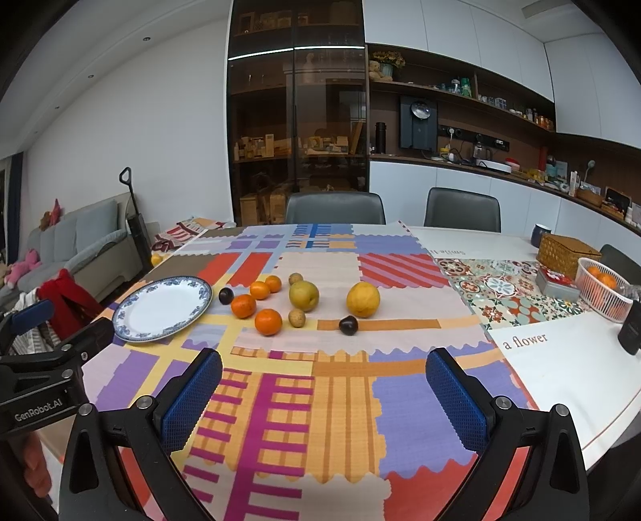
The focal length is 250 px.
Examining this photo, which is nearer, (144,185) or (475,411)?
(475,411)

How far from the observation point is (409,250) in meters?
0.65

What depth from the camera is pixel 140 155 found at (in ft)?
5.06

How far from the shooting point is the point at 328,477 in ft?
0.56

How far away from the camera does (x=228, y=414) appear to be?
0.23m

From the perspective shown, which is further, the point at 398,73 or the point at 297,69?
the point at 398,73

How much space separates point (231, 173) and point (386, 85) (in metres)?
1.14

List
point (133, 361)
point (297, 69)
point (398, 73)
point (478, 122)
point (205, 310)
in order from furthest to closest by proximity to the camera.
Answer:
point (478, 122) → point (398, 73) → point (297, 69) → point (205, 310) → point (133, 361)

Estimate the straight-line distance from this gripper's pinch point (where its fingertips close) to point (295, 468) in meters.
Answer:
0.15

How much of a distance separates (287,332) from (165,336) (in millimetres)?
196

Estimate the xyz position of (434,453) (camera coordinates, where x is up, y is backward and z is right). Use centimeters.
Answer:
(-17.6, -18.1, 10.9)

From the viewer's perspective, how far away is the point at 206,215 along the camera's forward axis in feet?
5.96

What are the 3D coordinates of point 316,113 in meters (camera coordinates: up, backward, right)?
(0.992, -1.269, -0.048)

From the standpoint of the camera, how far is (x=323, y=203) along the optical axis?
90.7 cm

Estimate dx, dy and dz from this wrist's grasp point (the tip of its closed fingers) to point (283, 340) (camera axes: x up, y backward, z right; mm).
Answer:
(-56, -215, -60)

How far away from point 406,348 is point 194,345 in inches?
12.26

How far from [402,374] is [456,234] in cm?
69.0

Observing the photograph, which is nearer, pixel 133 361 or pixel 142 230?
pixel 133 361

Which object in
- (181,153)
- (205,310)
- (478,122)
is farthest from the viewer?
(181,153)

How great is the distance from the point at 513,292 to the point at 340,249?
45.5cm

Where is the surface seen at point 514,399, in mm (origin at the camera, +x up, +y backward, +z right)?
(-154, -211, 237)

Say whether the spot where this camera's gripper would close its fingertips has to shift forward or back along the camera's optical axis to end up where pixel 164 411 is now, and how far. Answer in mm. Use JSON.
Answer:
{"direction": "back", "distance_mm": 70}

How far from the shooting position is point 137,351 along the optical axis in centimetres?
29.9

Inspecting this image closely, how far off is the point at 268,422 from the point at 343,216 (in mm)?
790

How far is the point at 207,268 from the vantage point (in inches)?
22.28

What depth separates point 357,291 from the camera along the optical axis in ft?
1.23

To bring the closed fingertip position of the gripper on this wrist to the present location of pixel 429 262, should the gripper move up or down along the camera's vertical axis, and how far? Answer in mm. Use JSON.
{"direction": "up", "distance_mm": 71}
